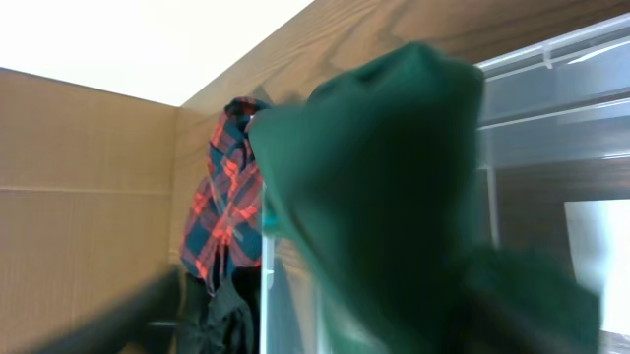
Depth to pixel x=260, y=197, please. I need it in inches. 13.2in
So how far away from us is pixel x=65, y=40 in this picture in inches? 19.6in
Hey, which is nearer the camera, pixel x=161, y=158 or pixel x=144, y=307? pixel x=144, y=307
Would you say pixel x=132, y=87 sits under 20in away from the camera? nope
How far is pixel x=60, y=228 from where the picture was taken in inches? 24.1in
